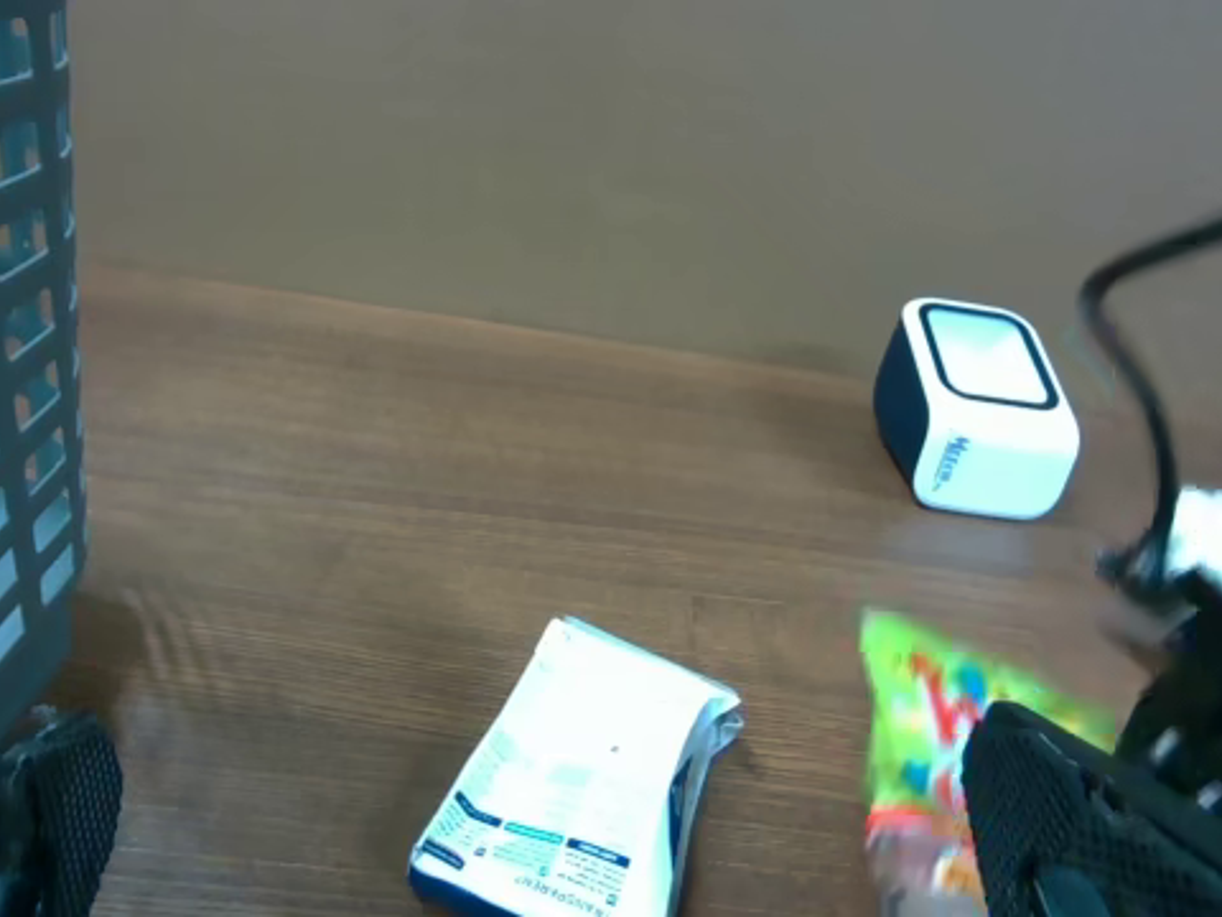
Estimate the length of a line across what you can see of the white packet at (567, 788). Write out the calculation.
Actual span ≈ 7.2 cm
Opposite edges: (478, 748), (687, 842)
Span in the image = √((687 - 478)² + (842 - 748)²) = 229 px
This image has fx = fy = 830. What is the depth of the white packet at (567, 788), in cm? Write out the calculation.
Distance from the camera = focal length · actual span / span in the image = 830 · 7.2 / 229 = 26.1 cm
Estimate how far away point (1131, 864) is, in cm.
6.7
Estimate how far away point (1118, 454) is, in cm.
57.4
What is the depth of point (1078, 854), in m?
0.07
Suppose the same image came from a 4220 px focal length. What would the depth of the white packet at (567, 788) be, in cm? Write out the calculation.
Distance from the camera = focal length · actual span / span in the image = 4220 · 7.2 / 229 = 132.7 cm
